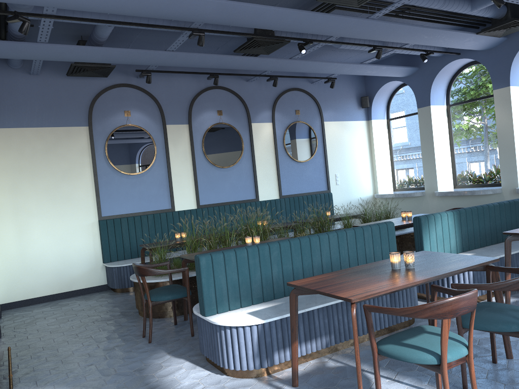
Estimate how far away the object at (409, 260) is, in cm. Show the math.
Opposite edges: (408, 251), (409, 268)
Real size ≈ 12.9 cm
Size in pixels = √((409 - 408)² + (268 - 251)²) = 17 px
Focal length ≈ 450 px
Distance = focal length × real size / size in pixels = 450 × 12.9 / 17 = 341.5 cm
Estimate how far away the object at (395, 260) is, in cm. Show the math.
Opposite edges: (395, 251), (395, 269)
Real size ≈ 13.3 cm
Size in pixels = 269 - 251 = 18 px
Distance = focal length × real size / size in pixels = 450 × 13.3 / 18 = 332.5 cm
